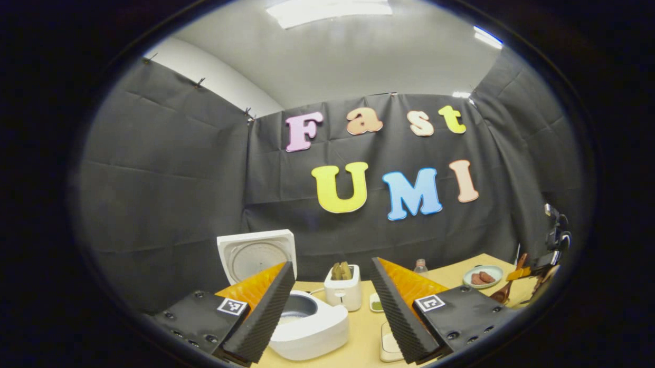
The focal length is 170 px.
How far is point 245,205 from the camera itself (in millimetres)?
1139

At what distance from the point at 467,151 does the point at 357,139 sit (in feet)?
2.572

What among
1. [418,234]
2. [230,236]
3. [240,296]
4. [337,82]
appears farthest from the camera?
[337,82]

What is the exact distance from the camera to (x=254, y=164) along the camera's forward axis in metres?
1.206

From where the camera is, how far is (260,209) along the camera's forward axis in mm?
1084

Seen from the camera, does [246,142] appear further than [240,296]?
Yes

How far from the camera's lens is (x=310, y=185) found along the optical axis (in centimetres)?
103.5

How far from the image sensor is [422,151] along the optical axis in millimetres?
918

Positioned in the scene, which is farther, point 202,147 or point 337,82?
point 337,82

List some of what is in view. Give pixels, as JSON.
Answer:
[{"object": "spoon", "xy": [504, 294]}, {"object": "white rice cooker", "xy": [311, 326]}]

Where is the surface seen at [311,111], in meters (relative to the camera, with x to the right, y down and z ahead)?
(-0.127, -0.639, 1.193)

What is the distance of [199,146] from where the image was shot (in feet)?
2.617

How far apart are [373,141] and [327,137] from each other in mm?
310

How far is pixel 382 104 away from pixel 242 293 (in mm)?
1286

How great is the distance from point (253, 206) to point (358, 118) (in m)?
1.015

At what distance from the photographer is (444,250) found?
2.418 ft

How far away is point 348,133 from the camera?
106.0 centimetres

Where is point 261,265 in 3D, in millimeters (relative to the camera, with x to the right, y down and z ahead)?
(-211, 295, 449)
